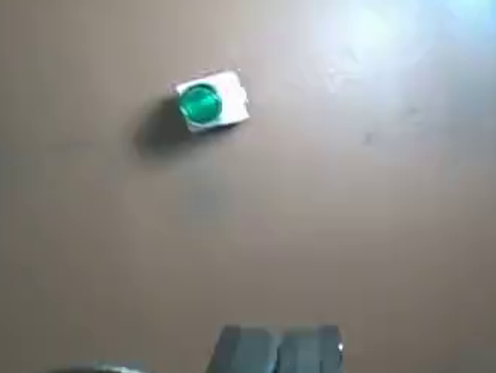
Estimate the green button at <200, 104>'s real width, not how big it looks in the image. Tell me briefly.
2.2 cm

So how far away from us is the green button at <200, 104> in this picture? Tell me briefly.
Approximately 33.2 cm.

